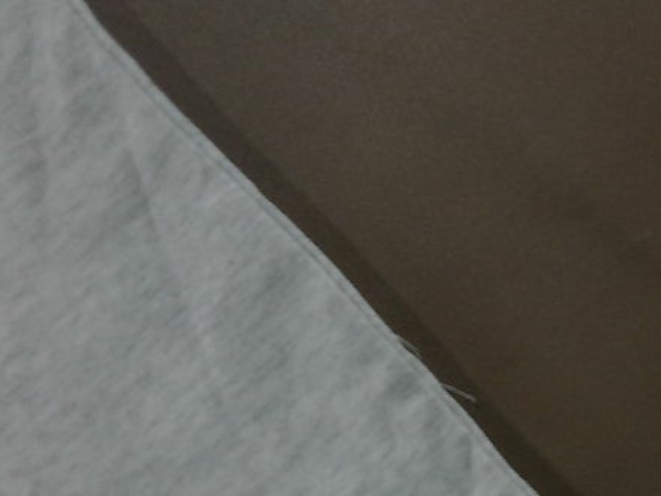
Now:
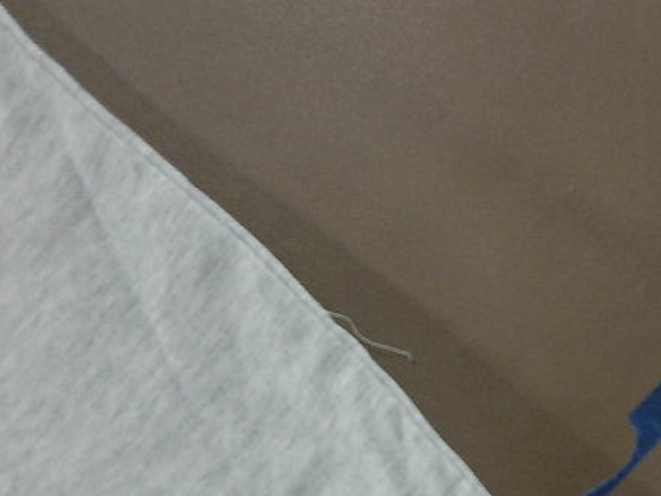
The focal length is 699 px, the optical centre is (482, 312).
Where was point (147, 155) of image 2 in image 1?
[218, 159]
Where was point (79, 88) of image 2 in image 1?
[146, 82]
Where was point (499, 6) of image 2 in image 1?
[588, 43]
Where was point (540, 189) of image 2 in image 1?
[615, 233]
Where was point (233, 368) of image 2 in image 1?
[280, 388]
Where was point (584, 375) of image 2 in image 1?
[645, 429]
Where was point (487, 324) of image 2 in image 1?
[549, 366]
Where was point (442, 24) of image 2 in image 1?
[528, 55]
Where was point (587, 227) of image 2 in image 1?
[660, 276]
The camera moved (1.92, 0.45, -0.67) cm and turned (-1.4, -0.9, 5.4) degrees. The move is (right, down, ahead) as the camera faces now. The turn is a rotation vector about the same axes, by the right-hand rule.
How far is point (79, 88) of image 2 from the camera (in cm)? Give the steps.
Match in image 1: (146, 82)
Lens distortion: small
With the camera's turn undone = (146, 82) rotated by (1.4, 0.9, -5.4) degrees = (136, 97)
Parallax in x = 136 − 79 = 57 px
Pixels from centre = 136 − 482 = -346 px
Depth = (focal length × move right − pixels from centre × move ahead) / parallax = (699 × 1.92 − (-346) × (-0.67)) / 57 = (1342.08 − 231.82) / 57 = 1110.26 / 57 = 19.5 cm
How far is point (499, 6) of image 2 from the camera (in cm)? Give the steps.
Match in image 1: (588, 43)
Lens distortion: small
With the camera's turn undone = (588, 43) rotated by (1.4, 0.9, -5.4) degrees = (573, 13)
Parallax in x = 573 − 499 = 74 px
Pixels from centre = 573 − 482 = 91 px
Depth = (focal length × move right − pixels from centre × move ahead) / parallax = (699 × 1.92 − 91 × (-0.67)) / 74 = (1342.08 − (-60.97)) / 74 = 1403.05 / 74 = 19.0 cm
